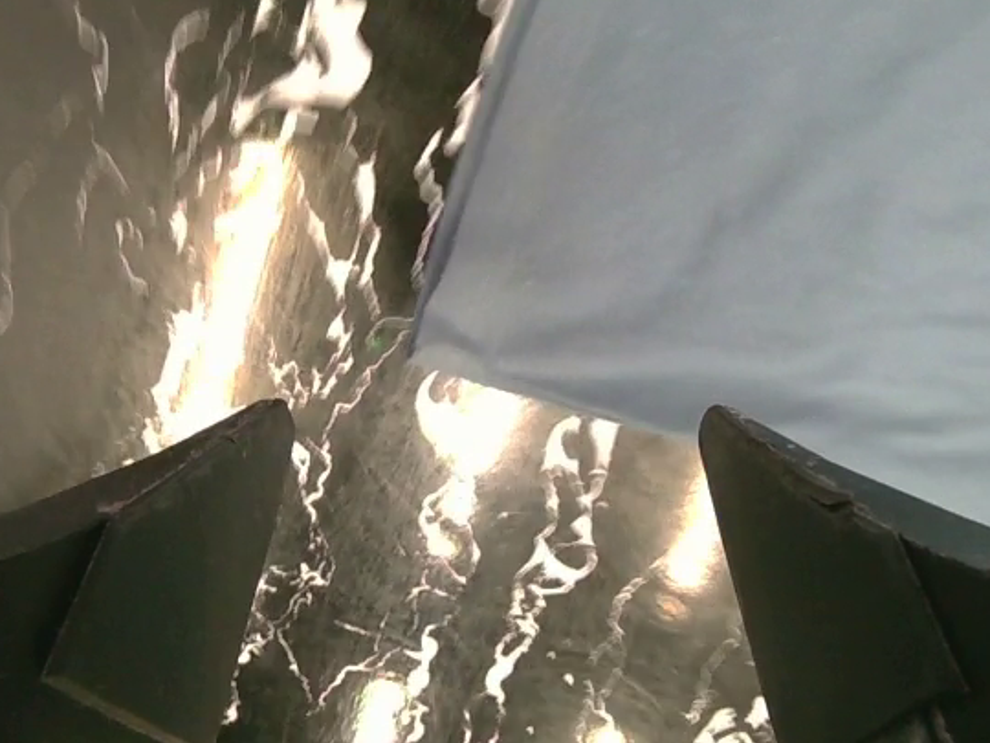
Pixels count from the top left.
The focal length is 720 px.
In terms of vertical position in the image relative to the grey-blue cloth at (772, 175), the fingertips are further down.
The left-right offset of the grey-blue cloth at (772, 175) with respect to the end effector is 9.9 cm to the right.
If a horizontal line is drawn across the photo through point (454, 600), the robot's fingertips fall above it.
